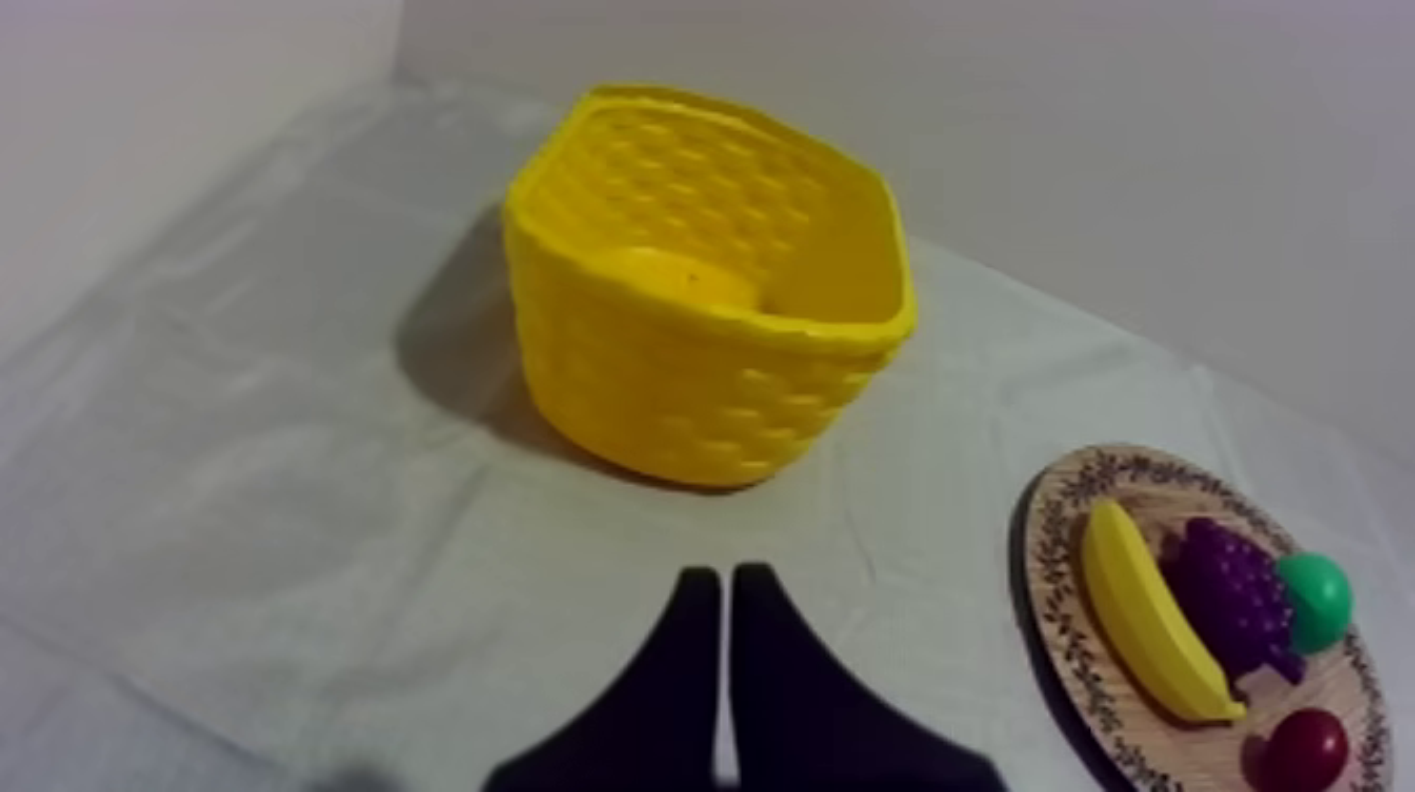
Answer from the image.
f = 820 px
Of the banana and the basket at (725,243), the more compact one in real life is the banana.
Moving the banana over to the basket at (725,243) requires a horizontal shift in the frame to the left.
Which way the basket at (725,243) moves to reach the wooden board at (1142,731), left or right in the image: right.
